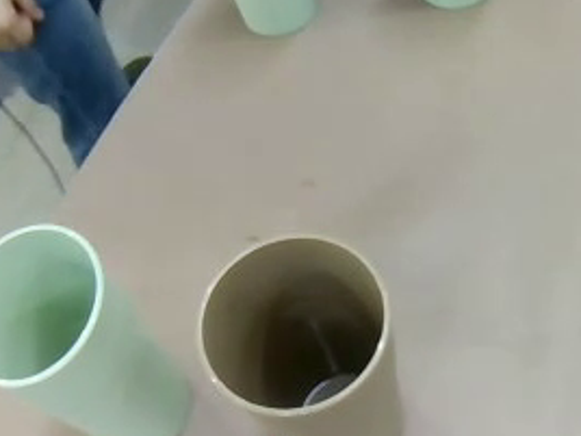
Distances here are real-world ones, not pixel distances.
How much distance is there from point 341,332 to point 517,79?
27.4cm

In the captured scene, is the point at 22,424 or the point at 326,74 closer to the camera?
the point at 22,424

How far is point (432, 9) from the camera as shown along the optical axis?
643 mm

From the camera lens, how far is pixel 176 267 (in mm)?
563

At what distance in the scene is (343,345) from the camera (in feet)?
1.467

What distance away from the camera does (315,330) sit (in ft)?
1.408

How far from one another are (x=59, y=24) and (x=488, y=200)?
2.745ft

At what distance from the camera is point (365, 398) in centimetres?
33.6

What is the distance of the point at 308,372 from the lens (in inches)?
18.16

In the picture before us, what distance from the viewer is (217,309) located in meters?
0.361

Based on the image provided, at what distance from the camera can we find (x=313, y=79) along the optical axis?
628 millimetres

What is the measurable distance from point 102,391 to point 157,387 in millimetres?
60

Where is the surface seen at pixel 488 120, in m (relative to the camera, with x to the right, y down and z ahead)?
(0.147, -0.073, 0.572)

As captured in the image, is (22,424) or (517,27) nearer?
(22,424)

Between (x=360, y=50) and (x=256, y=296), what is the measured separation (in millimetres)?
315

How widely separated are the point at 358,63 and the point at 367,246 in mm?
169

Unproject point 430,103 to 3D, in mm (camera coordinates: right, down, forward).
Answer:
(105, -88, 591)

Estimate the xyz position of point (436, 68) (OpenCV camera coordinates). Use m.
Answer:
(0.114, -0.119, 0.609)

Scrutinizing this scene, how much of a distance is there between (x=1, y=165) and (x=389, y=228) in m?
1.599

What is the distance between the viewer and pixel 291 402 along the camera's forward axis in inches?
17.98
